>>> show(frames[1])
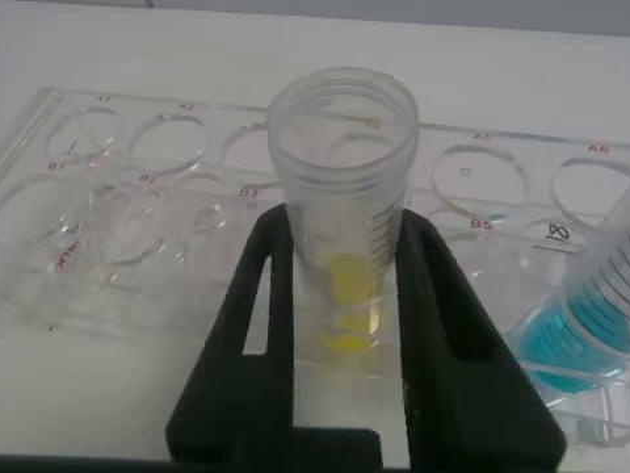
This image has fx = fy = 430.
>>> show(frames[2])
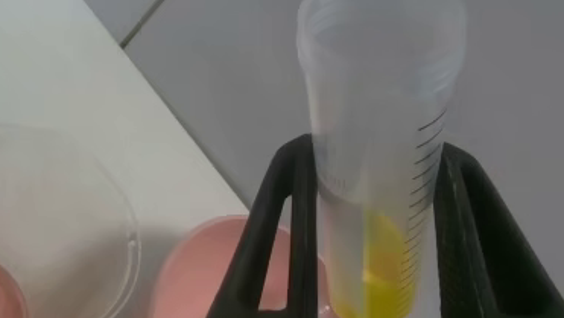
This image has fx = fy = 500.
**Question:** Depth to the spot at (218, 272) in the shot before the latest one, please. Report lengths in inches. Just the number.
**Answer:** 7.8

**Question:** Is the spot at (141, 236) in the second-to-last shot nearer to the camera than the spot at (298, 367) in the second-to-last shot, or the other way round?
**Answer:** spot at (298, 367) in the second-to-last shot

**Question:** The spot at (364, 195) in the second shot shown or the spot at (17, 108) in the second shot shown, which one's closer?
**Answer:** spot at (364, 195) in the second shot shown

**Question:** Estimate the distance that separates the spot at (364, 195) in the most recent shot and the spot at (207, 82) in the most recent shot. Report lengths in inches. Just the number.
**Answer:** 10.8

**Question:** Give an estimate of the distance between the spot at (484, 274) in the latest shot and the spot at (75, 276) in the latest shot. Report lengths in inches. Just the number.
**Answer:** 9.6

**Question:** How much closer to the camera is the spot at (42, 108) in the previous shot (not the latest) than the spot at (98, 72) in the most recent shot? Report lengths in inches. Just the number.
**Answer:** 3.2

